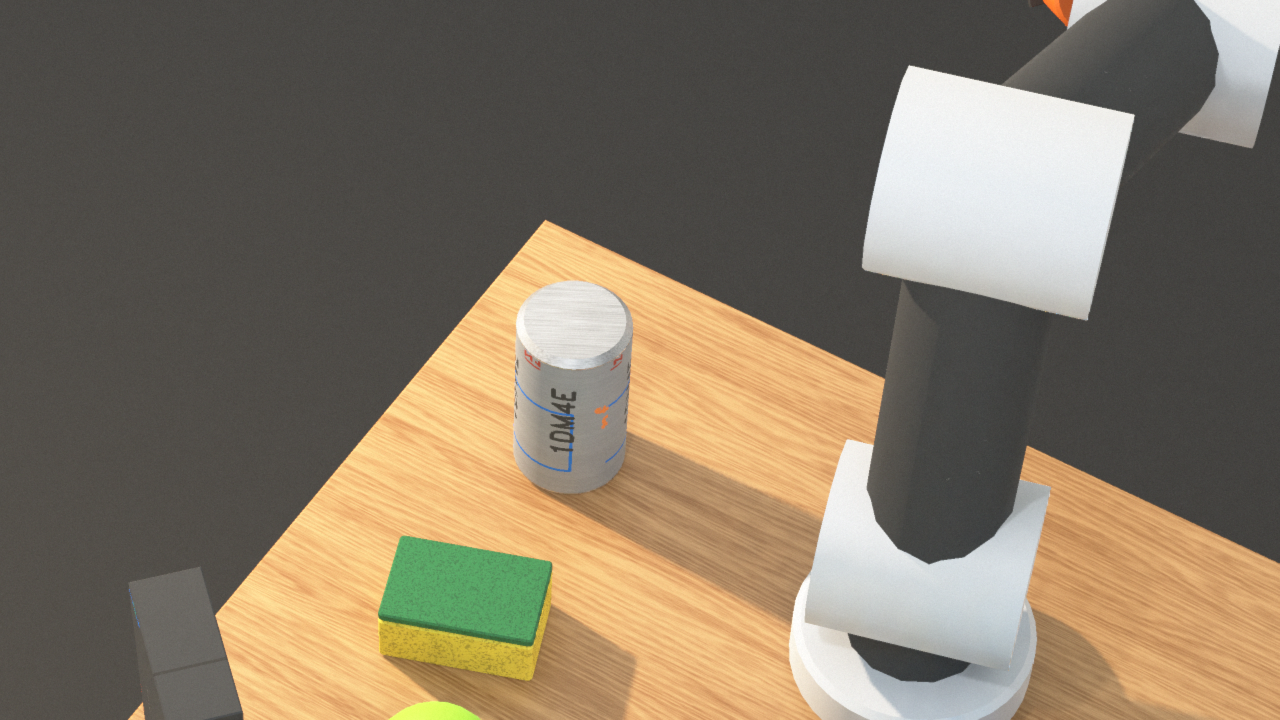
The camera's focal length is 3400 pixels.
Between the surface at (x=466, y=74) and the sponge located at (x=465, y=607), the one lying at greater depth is the surface at (x=466, y=74).
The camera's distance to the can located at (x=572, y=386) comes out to one hundred ninety-one centimetres.
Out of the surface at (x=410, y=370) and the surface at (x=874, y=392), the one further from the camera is the surface at (x=410, y=370).
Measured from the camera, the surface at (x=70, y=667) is two hundred eighty-three centimetres away.
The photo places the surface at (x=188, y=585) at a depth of one hundred seventy-two centimetres.
